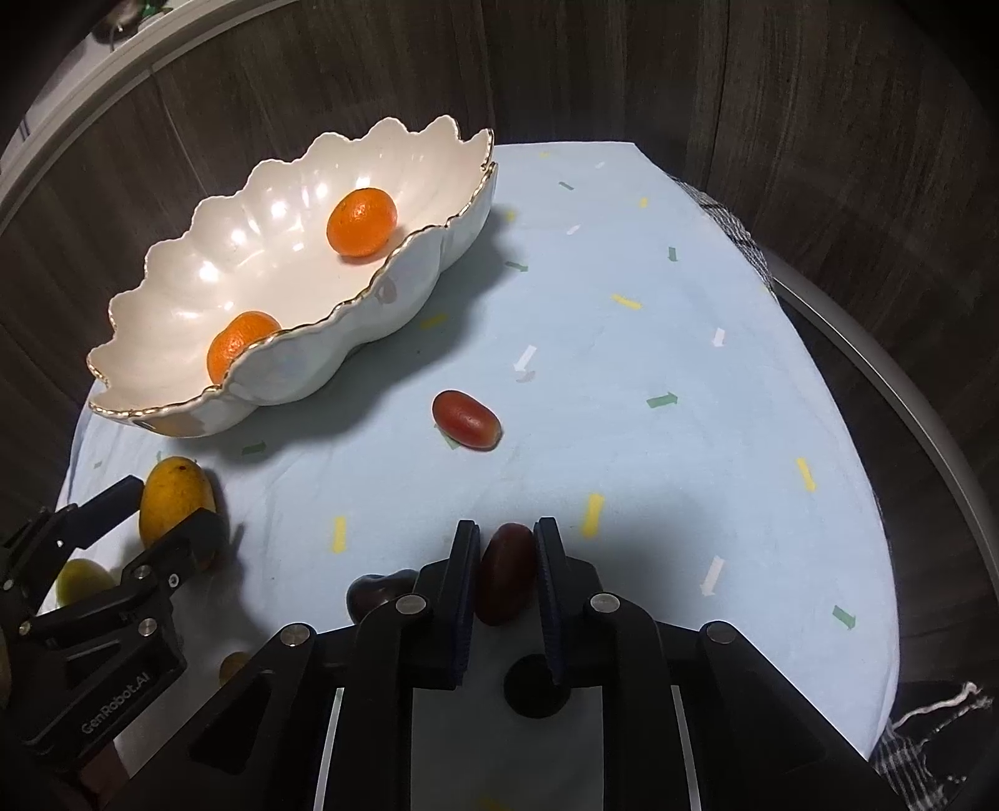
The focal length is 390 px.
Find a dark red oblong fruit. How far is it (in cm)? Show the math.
Pixel: (462, 418)
Edge pixels: (434, 400), (498, 441)
Span in pixels = √((498 − 434)² + (441 − 400)²) = 76 px
Actual span ≈ 3.0 cm
Depth = focal length × actual span ÷ span in pixels = 390 × 3.0 ÷ 76 = 15.4 cm
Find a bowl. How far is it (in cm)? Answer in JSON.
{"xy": [255, 249], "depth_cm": 24.2}
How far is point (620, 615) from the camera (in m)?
0.070
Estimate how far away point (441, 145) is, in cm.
20.5
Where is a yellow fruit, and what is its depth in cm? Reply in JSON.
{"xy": [178, 485], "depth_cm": 12.2}
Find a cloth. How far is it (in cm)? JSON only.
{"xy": [657, 395], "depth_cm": 15.1}
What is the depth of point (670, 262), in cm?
19.3
